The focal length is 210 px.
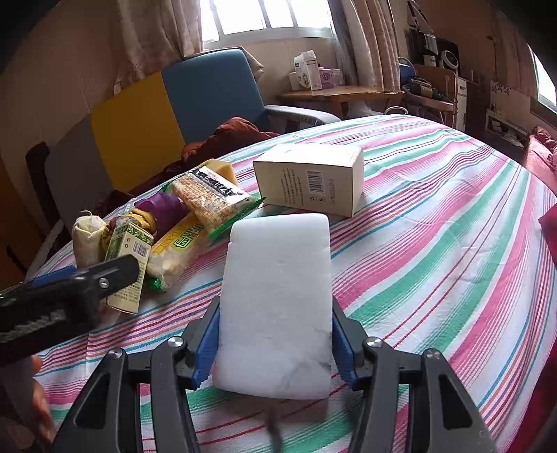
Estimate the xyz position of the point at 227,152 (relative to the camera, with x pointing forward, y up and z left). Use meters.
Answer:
(0.423, 0.194, 0.099)

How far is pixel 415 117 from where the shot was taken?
408 mm

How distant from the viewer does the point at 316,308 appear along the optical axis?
9.4cm

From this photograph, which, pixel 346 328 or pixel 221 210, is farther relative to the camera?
pixel 221 210

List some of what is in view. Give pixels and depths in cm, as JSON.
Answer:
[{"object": "wooden shelf", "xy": [341, 92], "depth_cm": 71.6}, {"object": "striped tablecloth", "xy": [435, 223], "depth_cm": 14.9}, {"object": "white sponge block", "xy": [277, 300], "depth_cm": 9.9}]

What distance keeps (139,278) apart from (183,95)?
2.819 ft

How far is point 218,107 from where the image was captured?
0.738 metres

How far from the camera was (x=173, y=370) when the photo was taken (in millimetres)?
59

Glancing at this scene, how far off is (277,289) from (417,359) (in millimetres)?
74

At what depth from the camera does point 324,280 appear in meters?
0.099

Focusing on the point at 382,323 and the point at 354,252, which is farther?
the point at 354,252

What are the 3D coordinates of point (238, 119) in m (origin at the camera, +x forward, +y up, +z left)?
(0.428, 0.283, 0.078)

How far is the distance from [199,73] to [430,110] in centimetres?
164.5

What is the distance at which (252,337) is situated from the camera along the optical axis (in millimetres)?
93

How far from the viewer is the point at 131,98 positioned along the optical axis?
0.594m

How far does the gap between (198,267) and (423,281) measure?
177 millimetres

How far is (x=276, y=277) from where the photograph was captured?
0.344 feet
